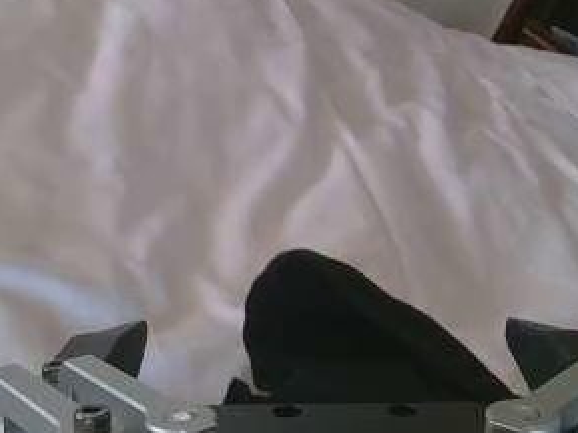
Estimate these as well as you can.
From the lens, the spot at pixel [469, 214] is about 63.0 centimeters away.
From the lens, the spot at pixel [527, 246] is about 62.2 centimeters away.
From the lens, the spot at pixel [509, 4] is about 364.5 centimeters away.
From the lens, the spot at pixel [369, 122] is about 72.3 centimeters away.
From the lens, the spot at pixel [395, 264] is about 49.4 centimeters away.
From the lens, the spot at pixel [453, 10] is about 362.3 centimeters away.
